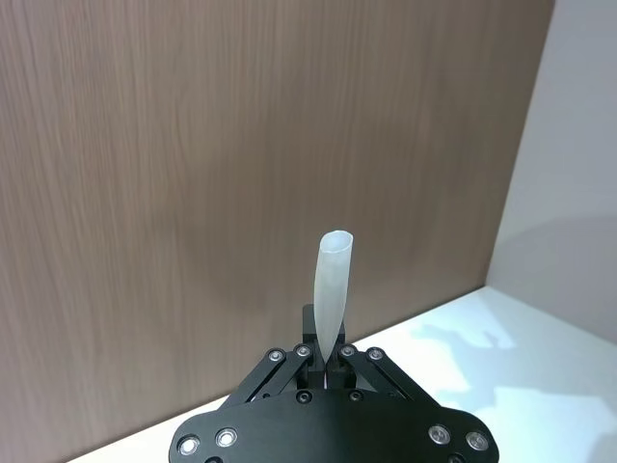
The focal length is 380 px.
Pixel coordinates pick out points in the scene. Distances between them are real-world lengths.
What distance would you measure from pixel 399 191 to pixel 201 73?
34.3cm

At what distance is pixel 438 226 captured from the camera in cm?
67.7

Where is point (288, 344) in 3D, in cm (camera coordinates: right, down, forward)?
(-2.7, 16.2, 55.3)

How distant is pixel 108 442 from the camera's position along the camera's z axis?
43.2 centimetres

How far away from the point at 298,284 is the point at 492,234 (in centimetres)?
50.2

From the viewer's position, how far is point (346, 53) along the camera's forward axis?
44.4 centimetres

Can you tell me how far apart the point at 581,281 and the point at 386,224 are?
42.8 cm

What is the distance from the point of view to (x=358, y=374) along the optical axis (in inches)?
5.90

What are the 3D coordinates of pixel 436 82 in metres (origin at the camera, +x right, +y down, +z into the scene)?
(0.187, -0.220, 0.549)

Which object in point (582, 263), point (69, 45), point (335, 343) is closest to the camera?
point (335, 343)

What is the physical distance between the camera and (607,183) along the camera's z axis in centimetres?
64.9

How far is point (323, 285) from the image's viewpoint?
0.162 meters

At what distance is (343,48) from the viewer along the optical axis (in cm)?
43.9

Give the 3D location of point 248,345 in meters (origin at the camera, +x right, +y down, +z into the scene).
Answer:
(-0.079, 0.150, 0.508)

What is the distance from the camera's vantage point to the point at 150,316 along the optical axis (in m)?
0.412

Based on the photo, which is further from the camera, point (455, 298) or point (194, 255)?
point (455, 298)

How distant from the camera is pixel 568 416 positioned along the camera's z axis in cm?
52.5

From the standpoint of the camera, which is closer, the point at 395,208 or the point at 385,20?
the point at 385,20

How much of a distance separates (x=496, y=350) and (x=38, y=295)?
0.667 meters

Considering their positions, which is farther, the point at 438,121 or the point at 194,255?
the point at 438,121

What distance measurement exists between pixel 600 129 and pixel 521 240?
9.69 inches

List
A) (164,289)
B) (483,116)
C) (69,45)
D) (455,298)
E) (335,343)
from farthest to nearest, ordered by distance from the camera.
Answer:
(455,298) > (483,116) > (164,289) > (69,45) > (335,343)

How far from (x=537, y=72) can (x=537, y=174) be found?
0.615 ft
